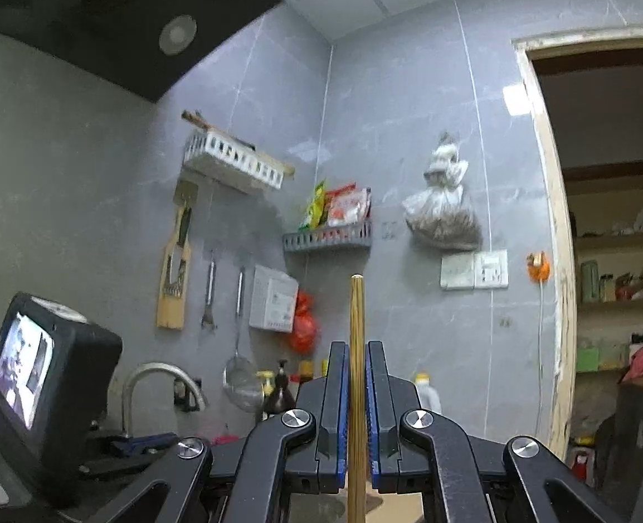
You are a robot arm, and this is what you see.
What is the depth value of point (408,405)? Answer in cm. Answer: 8.4
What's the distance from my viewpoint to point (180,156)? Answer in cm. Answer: 77.9
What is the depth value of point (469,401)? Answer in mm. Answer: 707
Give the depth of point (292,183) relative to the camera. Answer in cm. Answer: 109.9
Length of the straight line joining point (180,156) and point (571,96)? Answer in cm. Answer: 177.7
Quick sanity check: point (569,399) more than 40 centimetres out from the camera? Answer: yes
